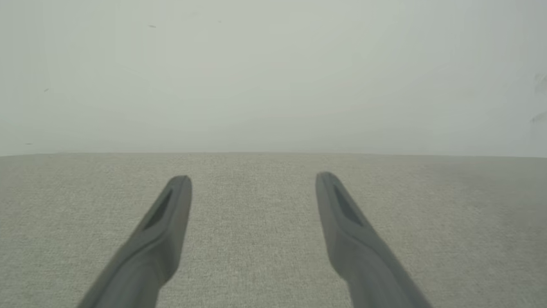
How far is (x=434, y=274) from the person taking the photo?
27.4 centimetres

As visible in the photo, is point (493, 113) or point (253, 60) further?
point (493, 113)

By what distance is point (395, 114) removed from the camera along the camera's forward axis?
68.6cm

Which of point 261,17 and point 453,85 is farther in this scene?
point 453,85

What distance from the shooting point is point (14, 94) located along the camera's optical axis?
571mm

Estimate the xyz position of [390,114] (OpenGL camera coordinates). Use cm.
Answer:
(25.2, 8.5, -68.4)

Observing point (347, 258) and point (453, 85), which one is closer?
point (347, 258)

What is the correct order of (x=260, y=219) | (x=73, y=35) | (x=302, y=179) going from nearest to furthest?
(x=260, y=219) < (x=302, y=179) < (x=73, y=35)

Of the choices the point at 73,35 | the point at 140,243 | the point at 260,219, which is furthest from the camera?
the point at 73,35

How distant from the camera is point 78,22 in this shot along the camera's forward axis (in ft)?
1.749

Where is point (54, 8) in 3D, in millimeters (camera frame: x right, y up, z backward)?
(-372, 247, -519)

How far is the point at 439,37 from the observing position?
62.3 centimetres

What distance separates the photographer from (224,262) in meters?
0.269

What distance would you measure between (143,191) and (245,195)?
118mm

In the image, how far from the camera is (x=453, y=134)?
0.727 m

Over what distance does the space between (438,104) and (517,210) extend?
0.364 meters

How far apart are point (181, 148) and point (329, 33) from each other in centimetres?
37.2

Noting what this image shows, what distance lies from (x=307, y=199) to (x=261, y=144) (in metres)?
0.326

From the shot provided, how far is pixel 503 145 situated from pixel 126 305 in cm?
91.4

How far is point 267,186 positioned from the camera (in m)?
0.387

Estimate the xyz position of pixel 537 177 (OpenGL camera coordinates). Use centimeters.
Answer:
(40.4, -3.5, -47.4)

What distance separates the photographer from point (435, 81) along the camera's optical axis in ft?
2.178

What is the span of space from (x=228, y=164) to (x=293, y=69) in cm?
26.5
